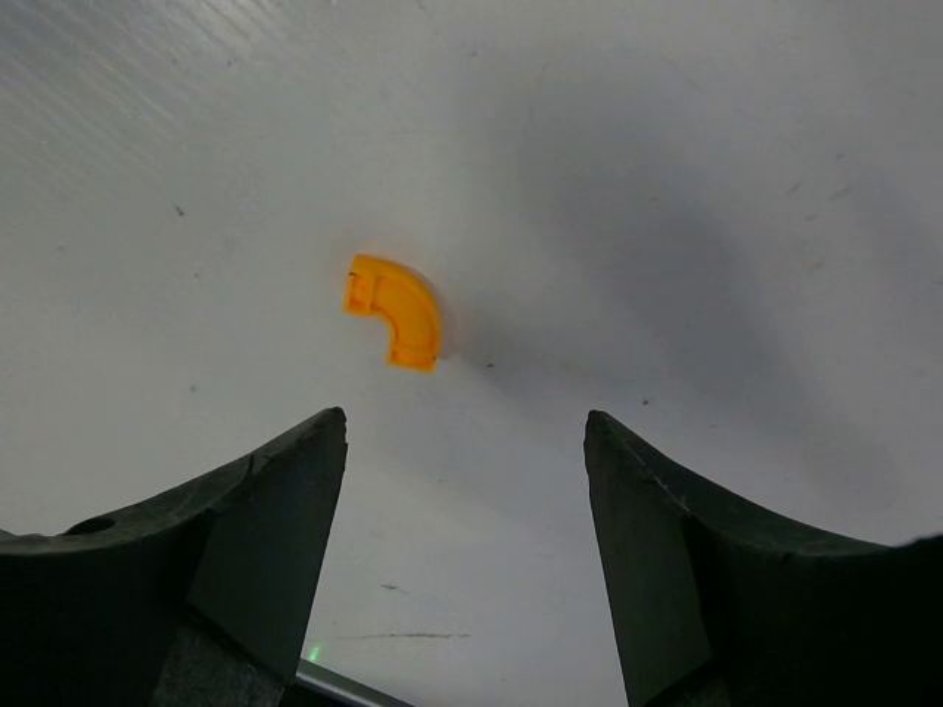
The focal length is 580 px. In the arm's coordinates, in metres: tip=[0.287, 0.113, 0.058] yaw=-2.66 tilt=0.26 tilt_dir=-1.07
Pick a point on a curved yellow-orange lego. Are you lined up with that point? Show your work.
Curved yellow-orange lego: pixel (395, 308)
Where the gripper would land: (469, 321)
Error right in the picture ≈ -0.023 m
Error up in the picture ≈ 0.008 m
Picture right, in the arm's axes = (cos(yaw), sin(yaw)) = (cos(-2.66), sin(-2.66)) = (-0.886, -0.463)
Picture up, in the arm's axes = (-sin(yaw), cos(yaw)) = (0.463, -0.886)
Move = error right * picture right + error up * picture up = -0.023 * (-0.886, -0.463) + 0.008 * (0.463, -0.886) = (0.024, 0.004) m
Goal = tip + move = (0.287, 0.113) + (0.024, 0.004) = (0.311, 0.117) m
Length of the move = sqrt(0.024^2 + 0.004^2) = 0.024 m
Lined up (within 0.02 m)? 0.024 >= 0.02, so no
